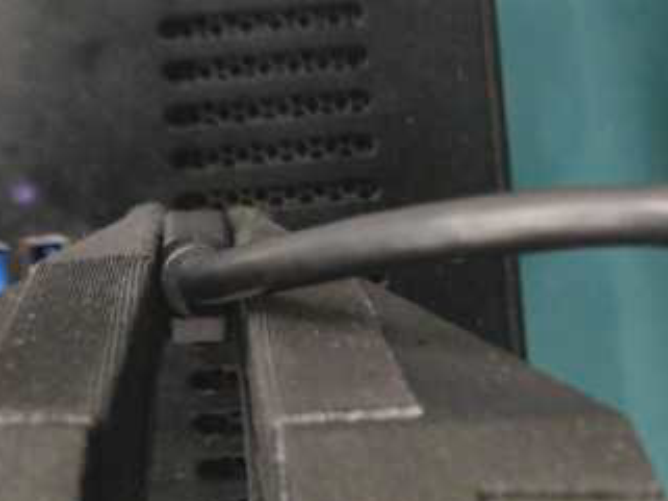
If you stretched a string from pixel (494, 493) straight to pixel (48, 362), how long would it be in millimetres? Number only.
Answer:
36
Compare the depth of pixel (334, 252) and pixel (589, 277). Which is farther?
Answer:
pixel (589, 277)
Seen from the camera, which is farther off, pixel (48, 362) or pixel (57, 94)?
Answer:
pixel (57, 94)
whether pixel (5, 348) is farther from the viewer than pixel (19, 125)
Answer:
no
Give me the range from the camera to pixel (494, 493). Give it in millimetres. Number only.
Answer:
83
